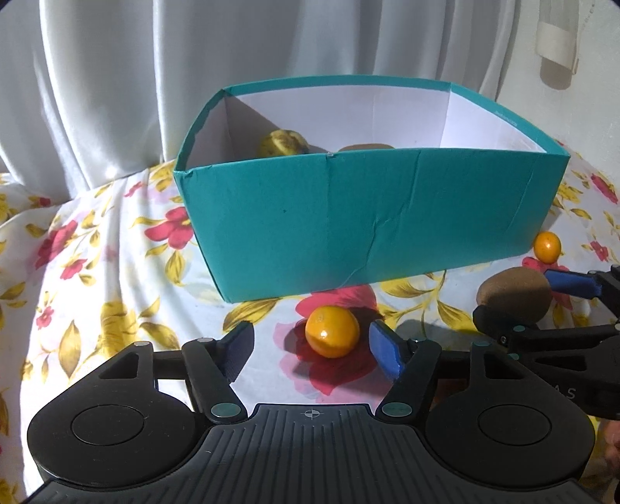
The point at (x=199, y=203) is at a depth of 14.0 centimeters.
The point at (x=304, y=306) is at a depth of 19.8 centimeters.
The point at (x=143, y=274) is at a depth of 22.2 centimeters.
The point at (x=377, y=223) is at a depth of 16.5 centimeters.
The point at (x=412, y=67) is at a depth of 41.9 centimeters.
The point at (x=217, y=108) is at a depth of 24.7 centimeters.
